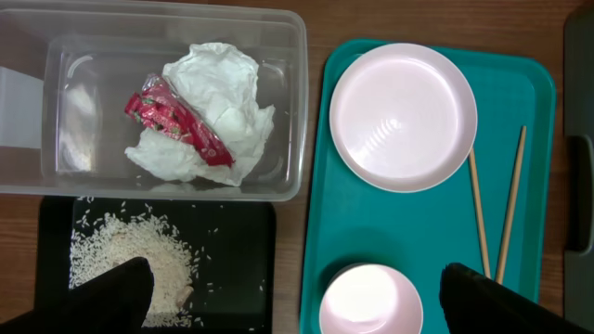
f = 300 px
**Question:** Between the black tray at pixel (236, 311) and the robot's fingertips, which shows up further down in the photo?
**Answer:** the black tray at pixel (236, 311)

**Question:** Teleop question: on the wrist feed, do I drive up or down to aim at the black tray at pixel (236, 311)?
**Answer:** down

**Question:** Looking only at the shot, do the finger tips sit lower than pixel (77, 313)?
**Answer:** no

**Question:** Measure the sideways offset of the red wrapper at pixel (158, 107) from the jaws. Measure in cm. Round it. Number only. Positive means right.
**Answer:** -16

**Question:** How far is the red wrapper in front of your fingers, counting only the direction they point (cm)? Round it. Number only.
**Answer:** 27

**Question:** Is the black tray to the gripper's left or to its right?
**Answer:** left

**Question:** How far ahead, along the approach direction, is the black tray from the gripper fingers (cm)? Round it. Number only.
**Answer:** 19

